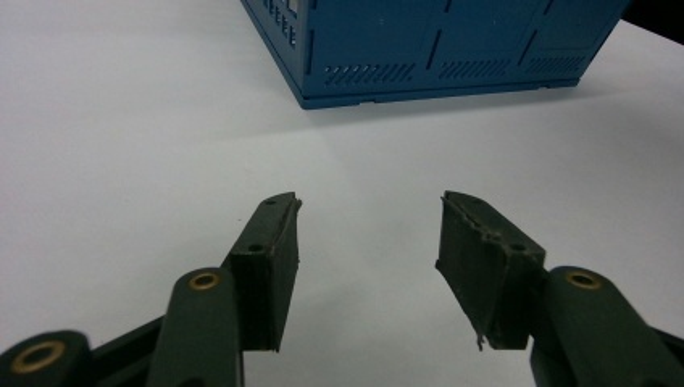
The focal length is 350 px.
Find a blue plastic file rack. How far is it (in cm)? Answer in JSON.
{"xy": [360, 50], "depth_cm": 20.3}
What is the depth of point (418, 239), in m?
0.15
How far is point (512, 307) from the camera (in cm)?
7.1
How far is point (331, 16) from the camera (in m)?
0.18
